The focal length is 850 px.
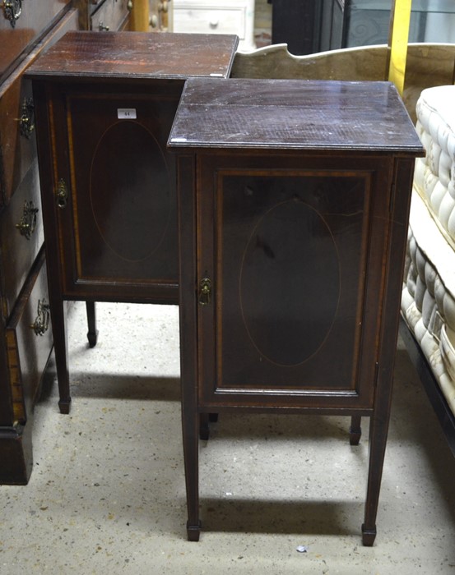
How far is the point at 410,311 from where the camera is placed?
2.11 m

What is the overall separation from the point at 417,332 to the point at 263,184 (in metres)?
0.73

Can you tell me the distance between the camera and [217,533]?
1.86 metres

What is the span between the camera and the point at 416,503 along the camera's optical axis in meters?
1.95

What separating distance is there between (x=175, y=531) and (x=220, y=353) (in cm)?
48

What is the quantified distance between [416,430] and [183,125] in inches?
43.4

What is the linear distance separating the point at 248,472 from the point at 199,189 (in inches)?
33.3

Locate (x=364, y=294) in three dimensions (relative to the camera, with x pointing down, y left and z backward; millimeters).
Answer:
(13, -252, -1564)

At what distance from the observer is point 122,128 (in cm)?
192

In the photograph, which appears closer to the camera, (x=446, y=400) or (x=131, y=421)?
(x=446, y=400)

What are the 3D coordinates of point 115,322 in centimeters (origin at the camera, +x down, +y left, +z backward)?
(11, 35, -268)

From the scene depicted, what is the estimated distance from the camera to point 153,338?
259 cm

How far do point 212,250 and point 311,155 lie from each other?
0.81 feet

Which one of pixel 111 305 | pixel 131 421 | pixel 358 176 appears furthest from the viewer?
pixel 111 305

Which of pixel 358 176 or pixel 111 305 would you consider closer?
pixel 358 176

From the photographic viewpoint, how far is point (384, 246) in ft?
4.98

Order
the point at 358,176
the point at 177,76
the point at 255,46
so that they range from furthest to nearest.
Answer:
the point at 255,46
the point at 177,76
the point at 358,176

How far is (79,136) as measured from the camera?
6.32ft

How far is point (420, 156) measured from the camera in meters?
1.43

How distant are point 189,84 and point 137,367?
3.15 ft

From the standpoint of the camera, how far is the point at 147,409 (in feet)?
7.47

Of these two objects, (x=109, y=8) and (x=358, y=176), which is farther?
(x=109, y=8)

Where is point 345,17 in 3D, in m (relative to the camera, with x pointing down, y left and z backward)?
(-0.97, -0.42, -3.05)
